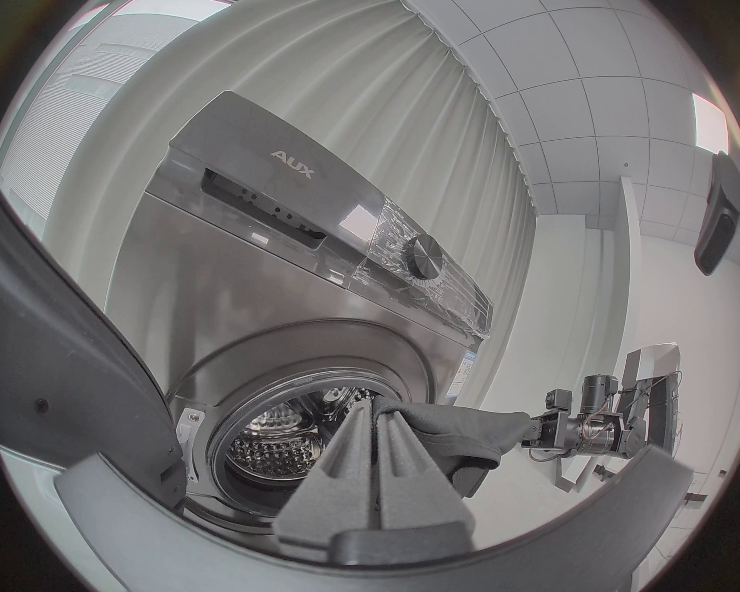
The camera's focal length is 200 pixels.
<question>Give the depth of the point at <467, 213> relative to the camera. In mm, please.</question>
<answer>1143 millimetres</answer>
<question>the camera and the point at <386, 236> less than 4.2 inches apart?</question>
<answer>no</answer>
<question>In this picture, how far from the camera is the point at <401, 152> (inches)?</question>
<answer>31.0 inches</answer>
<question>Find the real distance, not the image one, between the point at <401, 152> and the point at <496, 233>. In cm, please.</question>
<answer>111.8 centimetres</answer>
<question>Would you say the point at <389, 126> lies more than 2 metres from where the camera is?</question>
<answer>no</answer>
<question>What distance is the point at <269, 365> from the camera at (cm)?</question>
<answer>18.6 centimetres</answer>
